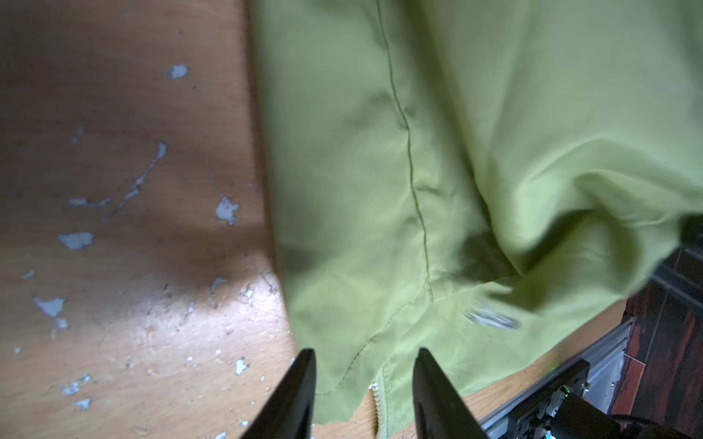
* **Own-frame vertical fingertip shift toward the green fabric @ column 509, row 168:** up
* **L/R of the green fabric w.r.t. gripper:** right
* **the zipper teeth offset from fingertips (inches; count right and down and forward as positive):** [0.5, 3.9, 1.8]
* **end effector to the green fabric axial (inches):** 1.9
